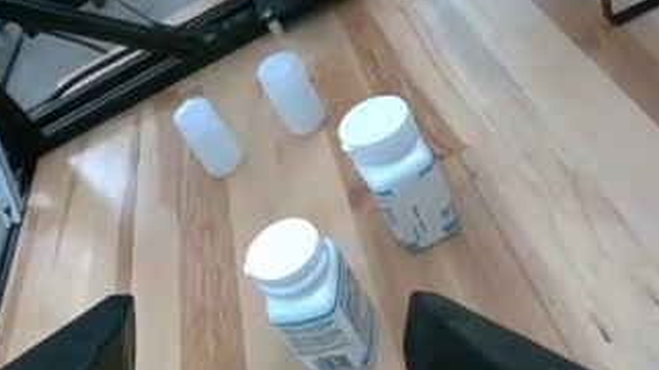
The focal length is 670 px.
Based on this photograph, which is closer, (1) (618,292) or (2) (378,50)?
(1) (618,292)

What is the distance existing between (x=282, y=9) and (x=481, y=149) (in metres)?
0.30

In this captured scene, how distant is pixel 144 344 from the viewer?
0.45m

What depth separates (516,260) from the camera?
38.2 cm

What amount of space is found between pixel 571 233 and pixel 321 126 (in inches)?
8.88

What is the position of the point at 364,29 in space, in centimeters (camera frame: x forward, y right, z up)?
(62.7, 2.8, 14.0)

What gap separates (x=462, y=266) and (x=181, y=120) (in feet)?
0.81

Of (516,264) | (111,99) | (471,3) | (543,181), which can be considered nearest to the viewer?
(516,264)

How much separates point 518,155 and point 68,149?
19.69 inches

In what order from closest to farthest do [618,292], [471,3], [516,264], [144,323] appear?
[618,292] → [516,264] → [144,323] → [471,3]

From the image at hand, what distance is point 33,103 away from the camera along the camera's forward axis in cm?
79.7

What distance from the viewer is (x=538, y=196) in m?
0.41

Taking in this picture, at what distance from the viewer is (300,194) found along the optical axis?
49.6 cm

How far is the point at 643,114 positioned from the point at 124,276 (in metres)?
0.37

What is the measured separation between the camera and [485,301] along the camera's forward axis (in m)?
0.37

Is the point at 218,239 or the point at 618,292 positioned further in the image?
the point at 218,239

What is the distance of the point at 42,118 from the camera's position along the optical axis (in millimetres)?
751

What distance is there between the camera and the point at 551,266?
0.37 meters

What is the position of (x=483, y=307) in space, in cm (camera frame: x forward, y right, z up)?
(36.8, 7.9, -6.5)

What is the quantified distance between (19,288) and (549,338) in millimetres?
444

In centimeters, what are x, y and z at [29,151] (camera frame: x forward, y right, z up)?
(72.7, -34.7, 4.0)

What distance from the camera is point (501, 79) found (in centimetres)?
49.5

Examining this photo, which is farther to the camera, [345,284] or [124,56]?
[124,56]
